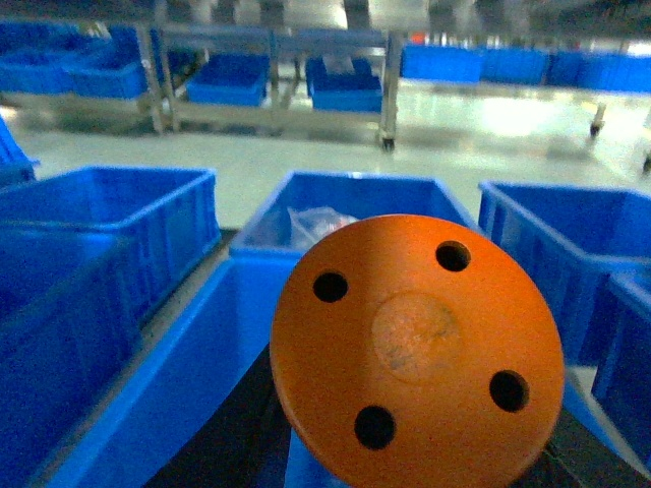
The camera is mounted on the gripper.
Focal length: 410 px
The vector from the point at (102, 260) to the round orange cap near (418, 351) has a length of 50.5 centimeters.
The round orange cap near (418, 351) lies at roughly 6.3 centimeters from the camera.
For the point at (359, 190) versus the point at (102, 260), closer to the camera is the point at (102, 260).
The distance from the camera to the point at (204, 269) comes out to 84.7 centimeters.
